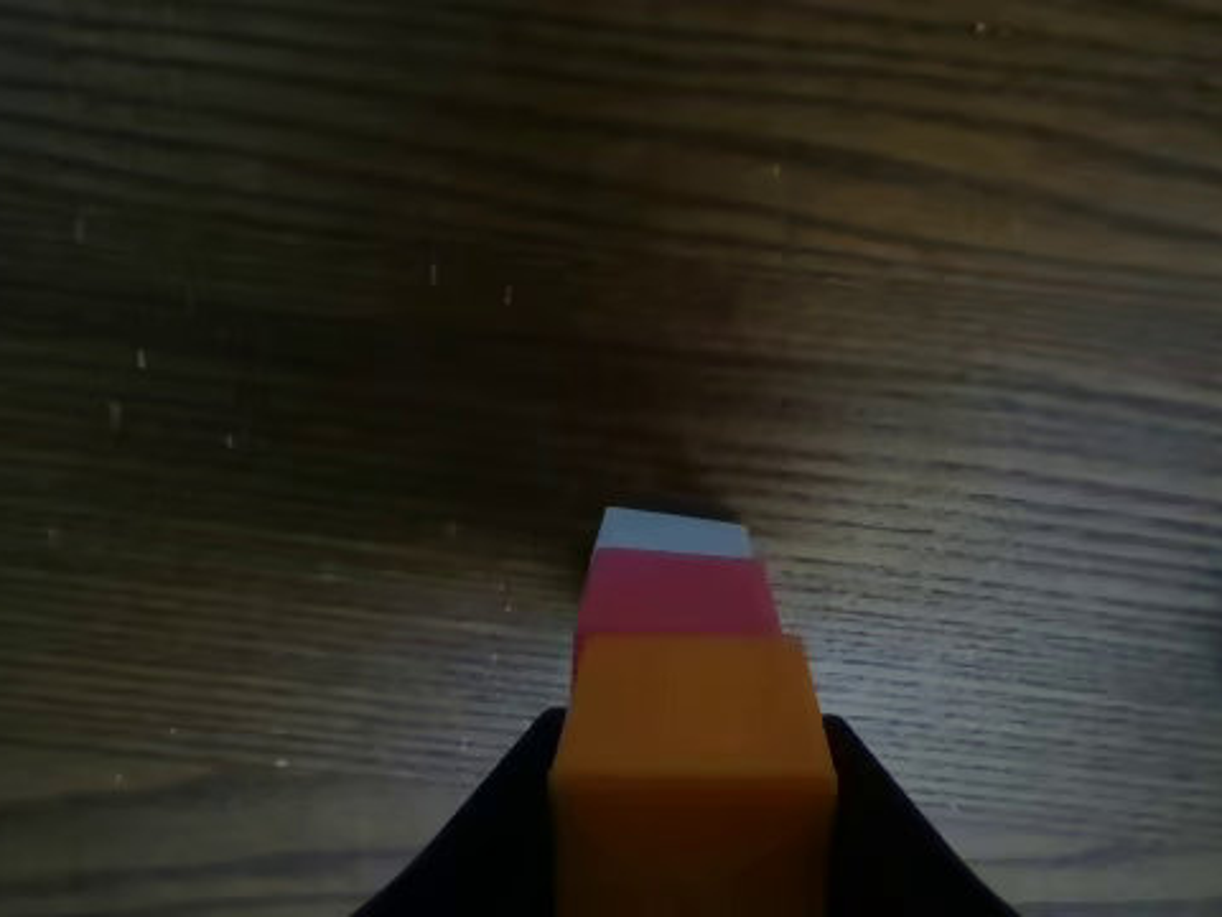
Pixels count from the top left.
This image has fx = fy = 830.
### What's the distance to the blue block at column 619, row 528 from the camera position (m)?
0.137 m

